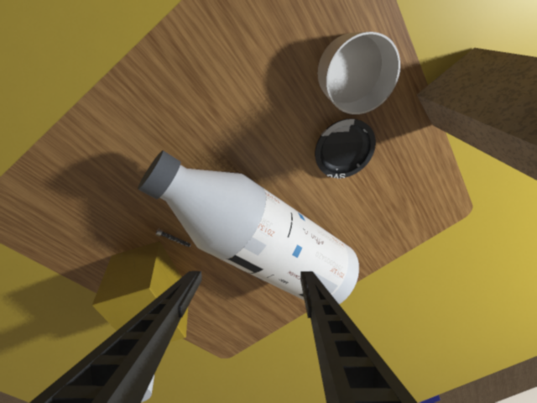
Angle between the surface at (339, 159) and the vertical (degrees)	90
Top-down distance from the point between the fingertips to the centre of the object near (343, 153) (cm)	9
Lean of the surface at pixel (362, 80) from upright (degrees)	90
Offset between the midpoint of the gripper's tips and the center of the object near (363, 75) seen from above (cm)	11
